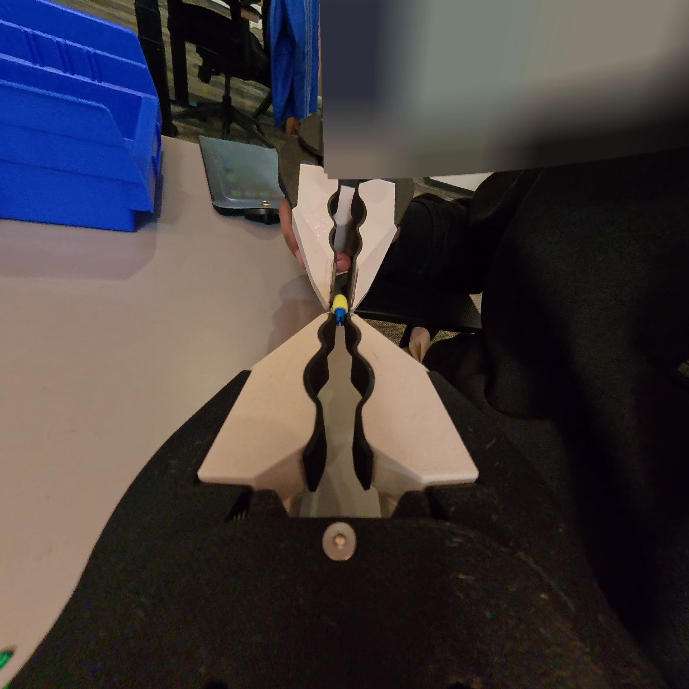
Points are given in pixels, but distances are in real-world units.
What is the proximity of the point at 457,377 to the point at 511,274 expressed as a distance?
0.103 metres

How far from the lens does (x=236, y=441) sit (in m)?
0.072

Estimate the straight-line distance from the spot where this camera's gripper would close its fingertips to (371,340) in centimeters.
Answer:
4.4

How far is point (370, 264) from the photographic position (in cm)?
16.2

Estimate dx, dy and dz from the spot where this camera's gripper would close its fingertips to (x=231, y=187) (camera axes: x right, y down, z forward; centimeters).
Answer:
(-13.6, -17.5, 19.5)

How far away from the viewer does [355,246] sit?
171 mm

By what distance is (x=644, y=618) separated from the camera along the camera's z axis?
13.0 cm

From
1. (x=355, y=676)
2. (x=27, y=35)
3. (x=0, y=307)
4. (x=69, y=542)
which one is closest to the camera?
(x=355, y=676)

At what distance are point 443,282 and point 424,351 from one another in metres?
0.104

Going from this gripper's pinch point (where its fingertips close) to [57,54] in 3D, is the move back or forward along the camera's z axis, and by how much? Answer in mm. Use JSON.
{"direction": "forward", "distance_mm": 136}

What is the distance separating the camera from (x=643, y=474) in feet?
0.453

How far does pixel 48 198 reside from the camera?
0.225m

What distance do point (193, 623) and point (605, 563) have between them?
0.199 m

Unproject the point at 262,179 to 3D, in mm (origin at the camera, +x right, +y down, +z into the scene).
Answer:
(-108, -217, 380)

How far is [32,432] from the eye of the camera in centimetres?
15.7

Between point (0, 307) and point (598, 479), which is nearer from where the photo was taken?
point (598, 479)

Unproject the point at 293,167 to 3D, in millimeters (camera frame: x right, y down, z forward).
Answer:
(-32, -111, 182)

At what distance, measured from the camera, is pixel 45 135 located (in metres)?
0.192

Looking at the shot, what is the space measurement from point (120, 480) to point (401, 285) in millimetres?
348

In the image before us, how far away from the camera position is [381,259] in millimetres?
168

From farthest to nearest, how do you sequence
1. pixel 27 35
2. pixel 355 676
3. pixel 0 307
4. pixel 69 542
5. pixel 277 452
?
pixel 27 35
pixel 0 307
pixel 69 542
pixel 277 452
pixel 355 676

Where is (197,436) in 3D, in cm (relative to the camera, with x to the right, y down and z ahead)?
(-3.7, 2.3, 7.3)

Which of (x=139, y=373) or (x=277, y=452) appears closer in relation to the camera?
(x=277, y=452)

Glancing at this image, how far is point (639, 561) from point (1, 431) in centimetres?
32.3

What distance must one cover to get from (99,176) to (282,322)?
0.574 feet

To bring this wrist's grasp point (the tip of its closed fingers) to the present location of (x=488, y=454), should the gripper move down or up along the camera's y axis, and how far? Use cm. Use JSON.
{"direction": "down", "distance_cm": 4.1}

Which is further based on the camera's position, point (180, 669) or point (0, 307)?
point (0, 307)
